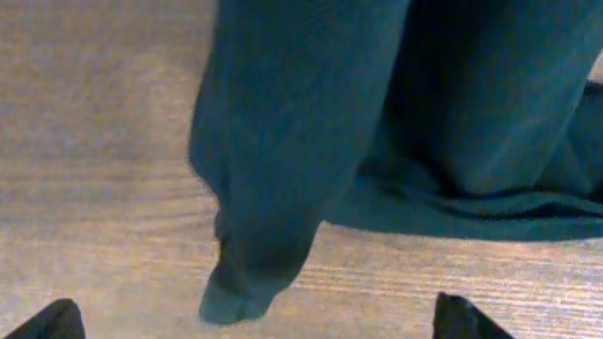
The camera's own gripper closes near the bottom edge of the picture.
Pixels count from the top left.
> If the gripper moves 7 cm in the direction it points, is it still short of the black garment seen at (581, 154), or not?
yes
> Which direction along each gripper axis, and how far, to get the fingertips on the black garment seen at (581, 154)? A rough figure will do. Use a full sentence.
It's 15 cm to the right, 3 cm down and 14 cm forward.
